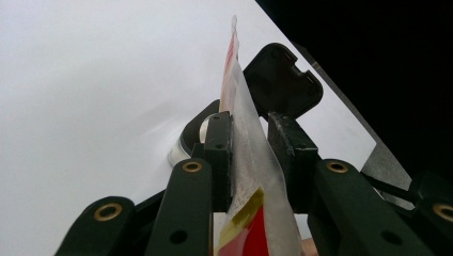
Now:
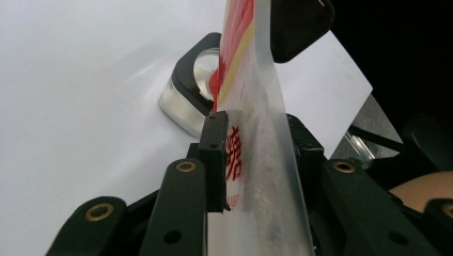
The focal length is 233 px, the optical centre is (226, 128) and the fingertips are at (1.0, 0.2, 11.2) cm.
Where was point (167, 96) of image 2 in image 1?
[175, 153]
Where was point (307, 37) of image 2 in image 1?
[304, 104]
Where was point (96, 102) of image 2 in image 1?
[112, 156]
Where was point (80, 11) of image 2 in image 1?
[107, 77]
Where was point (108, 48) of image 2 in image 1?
[127, 108]
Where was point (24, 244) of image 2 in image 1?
out of view
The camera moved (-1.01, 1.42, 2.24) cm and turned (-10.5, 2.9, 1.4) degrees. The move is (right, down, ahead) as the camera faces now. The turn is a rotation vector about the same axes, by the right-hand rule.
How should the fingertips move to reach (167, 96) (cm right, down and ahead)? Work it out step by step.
In image 1: (175, 153)
Lens distortion: small
Without the rotation = (175, 153) rotated by (10.5, -2.9, -1.4) degrees = (163, 112)
Parallax in y = 112 - 96 = 16 px
Pixels from centre = 112 - 128 = -16 px
Depth = (focal length × move down - pixels from centre × move ahead) / parallax = (233 × 1.42 - (-16) × 2.24) / 16 = (330.86 - (-35.84)) / 16 = 366.7 / 16 = 22.9 cm
Right of the camera = (x - centre x) × depth / focal length = (167 - 226) × 22.9 / 233 = -5.8 cm
Down from the camera = (y - centre y) × depth / focal length = (96 - 128) × 22.9 / 233 = -3.1 cm
From the fingertips = (right, down, depth) - fingertips = (-5.8, -3.1, 22.9) - (1.0, 0.2, 11.2) = (-6.8, -3.3, 11.7) cm
Is that point where the fingertips would close? no
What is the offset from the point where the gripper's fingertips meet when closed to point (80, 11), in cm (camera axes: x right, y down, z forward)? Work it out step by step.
In image 1: (107, 77)
Lens distortion: small, but the parallax is too slight for a reliable depth
Depth ≈ 25.0 cm
Right of the camera ≈ -15.9 cm
Down from the camera ≈ -12.7 cm
From the fingertips = (right, down, depth) - fingertips = (-15.9, -12.7, 25.0) - (1.0, 0.2, 11.2) = (-16.9, -12.9, 13.8) cm
Is that point where the fingertips would close? no
